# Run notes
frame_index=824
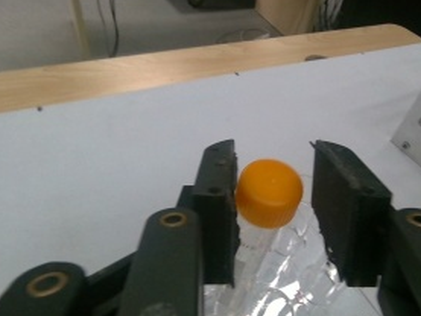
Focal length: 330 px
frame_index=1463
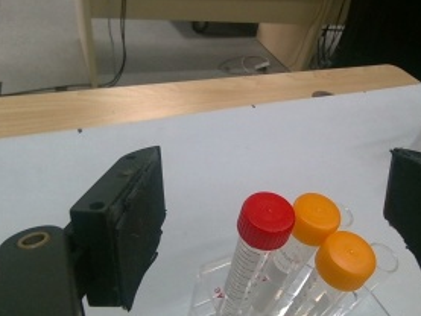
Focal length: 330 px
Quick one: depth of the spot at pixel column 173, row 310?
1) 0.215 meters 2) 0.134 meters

1

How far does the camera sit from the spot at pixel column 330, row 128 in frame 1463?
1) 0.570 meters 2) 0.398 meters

2

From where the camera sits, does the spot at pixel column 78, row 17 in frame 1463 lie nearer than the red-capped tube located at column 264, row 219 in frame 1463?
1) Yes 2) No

2

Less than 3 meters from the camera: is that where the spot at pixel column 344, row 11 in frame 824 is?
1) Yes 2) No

1

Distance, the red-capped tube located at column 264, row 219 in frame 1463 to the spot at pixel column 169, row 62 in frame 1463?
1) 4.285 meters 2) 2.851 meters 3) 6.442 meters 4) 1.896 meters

4

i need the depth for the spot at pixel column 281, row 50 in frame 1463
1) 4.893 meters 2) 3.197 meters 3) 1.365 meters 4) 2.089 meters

4

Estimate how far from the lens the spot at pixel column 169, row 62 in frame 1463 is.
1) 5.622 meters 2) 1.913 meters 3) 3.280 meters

2

